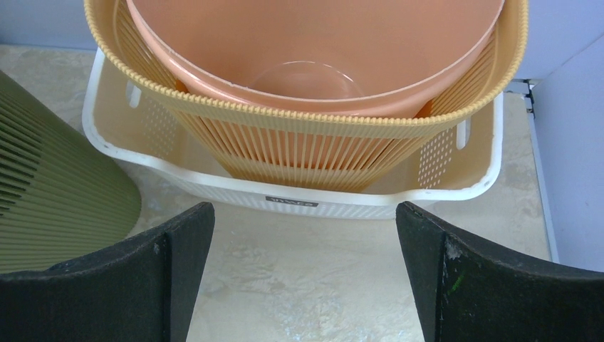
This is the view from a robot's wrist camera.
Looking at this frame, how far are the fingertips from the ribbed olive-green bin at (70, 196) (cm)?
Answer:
28.2 cm
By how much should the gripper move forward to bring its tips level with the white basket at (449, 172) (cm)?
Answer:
12.9 cm
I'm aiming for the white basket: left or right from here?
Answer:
right
